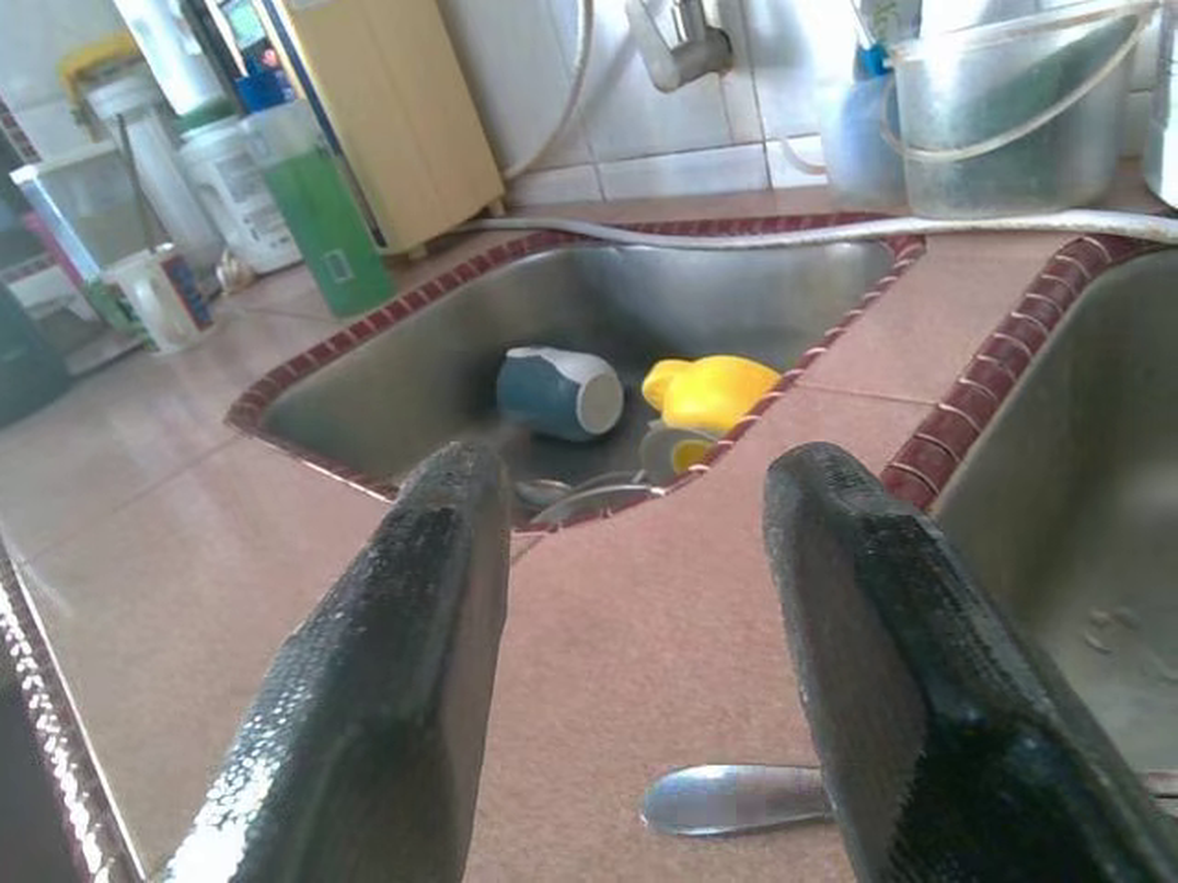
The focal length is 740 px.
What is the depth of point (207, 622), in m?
0.30
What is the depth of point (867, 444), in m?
0.27
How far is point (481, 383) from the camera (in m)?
0.69
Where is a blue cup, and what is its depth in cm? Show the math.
Pixel: (565, 394)
Opposite edges: (498, 384), (623, 404)
Apparent size = √((623 − 498)² + (404 − 384)²) = 127 px
Real size ≈ 11.3 cm
Distance from the camera = focal length × real size ÷ apparent size = 740 × 11.3 ÷ 127 = 65.8 cm
